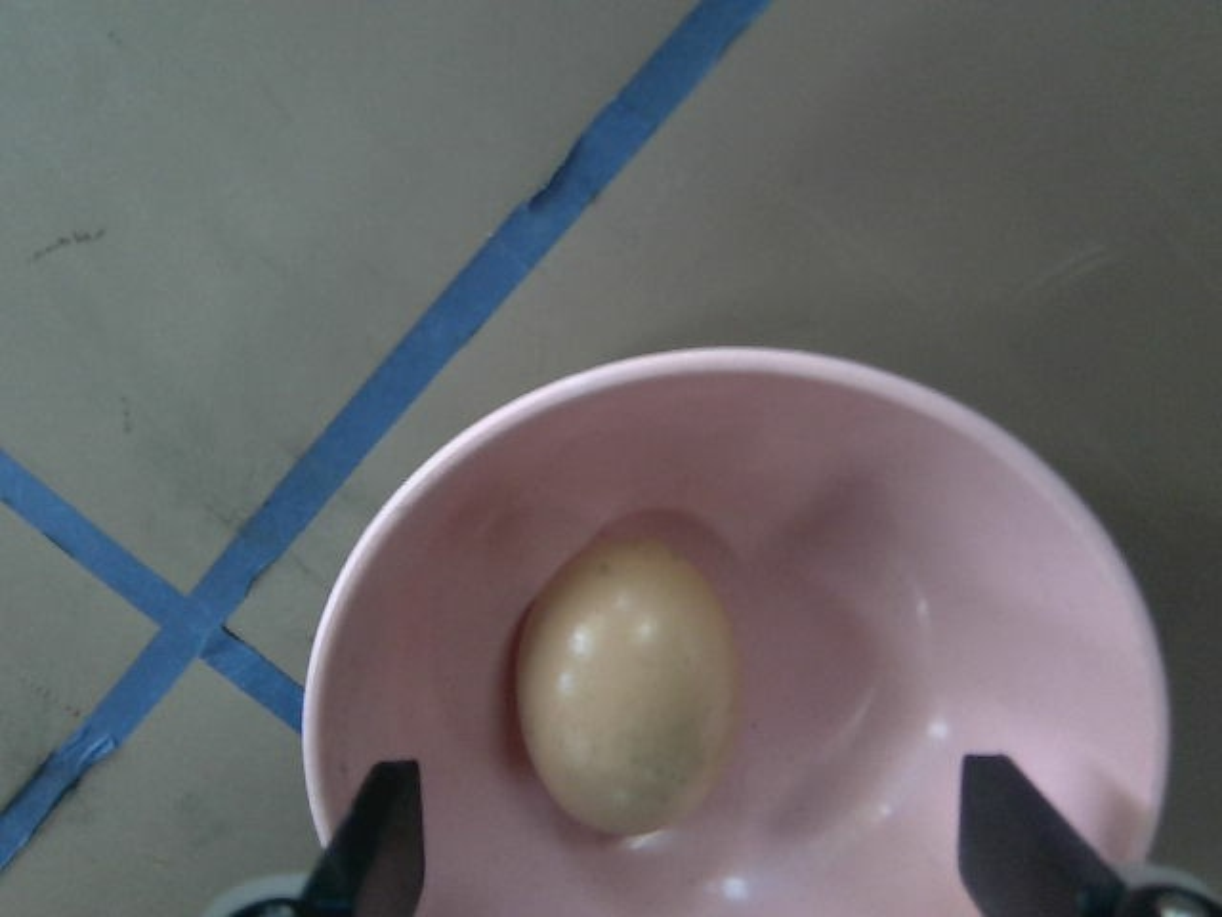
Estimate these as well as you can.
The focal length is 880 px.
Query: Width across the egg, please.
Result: 43 mm.
